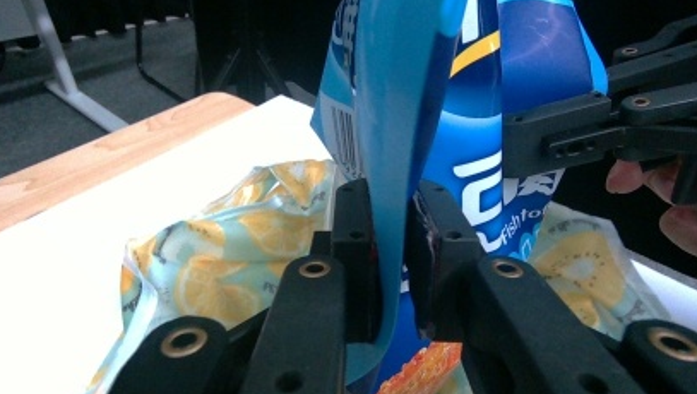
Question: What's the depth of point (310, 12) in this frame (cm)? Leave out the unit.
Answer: 125.6

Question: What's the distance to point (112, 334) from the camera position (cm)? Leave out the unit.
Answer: 21.5

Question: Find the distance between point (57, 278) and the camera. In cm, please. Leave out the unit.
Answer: 23.6

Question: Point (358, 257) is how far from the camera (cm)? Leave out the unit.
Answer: 7.6

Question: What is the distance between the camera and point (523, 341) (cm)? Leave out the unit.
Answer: 5.4

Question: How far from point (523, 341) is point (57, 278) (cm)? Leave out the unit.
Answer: 28.0

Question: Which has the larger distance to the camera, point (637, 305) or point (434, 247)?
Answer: point (637, 305)

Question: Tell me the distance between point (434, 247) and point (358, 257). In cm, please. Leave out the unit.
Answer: 1.5

